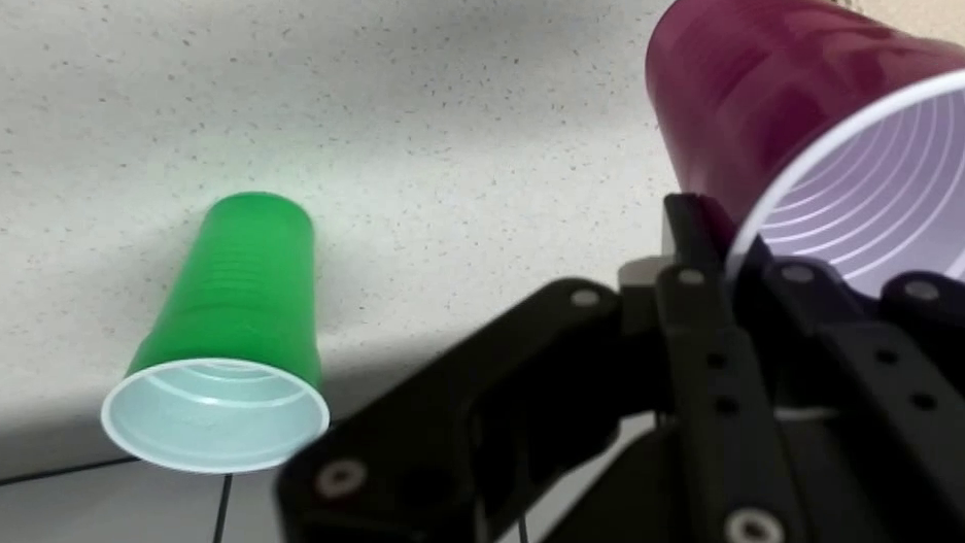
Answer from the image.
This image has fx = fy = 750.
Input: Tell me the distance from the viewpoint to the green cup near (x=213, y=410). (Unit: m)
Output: 0.352 m
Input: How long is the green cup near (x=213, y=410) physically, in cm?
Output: 12.5 cm
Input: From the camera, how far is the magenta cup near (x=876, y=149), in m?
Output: 0.209 m
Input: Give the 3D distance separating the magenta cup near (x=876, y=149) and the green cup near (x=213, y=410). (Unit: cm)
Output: 31.1 cm
